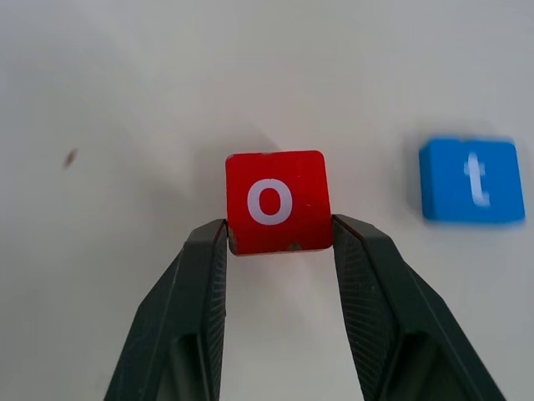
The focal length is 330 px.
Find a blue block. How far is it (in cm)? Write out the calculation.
Location: (470, 177)
Endpoints: (472, 139), (472, 222)
Apparent span = 222 - 139 = 83 px
True span ~ 3.2 cm
Distance = focal length * true span / apparent span = 330 * 3.2 / 83 = 12.7 cm
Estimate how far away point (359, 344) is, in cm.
7.7
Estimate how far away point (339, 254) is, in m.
0.096
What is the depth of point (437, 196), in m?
0.123
